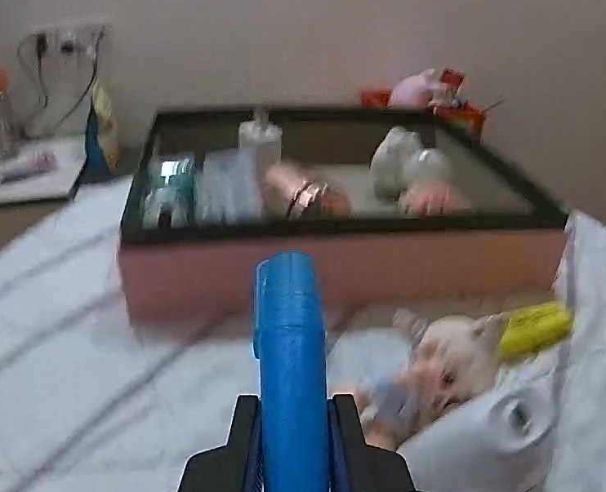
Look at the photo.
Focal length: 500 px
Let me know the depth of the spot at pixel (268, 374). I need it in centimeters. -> About 11.0 cm.
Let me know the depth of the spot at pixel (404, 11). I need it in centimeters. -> About 134.7 cm.
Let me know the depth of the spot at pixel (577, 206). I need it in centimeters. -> About 183.0 cm.
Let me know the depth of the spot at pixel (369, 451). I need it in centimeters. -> About 9.4 cm.
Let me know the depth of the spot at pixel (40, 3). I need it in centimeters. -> About 112.9 cm.
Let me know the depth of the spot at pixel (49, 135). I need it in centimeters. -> About 130.3 cm.
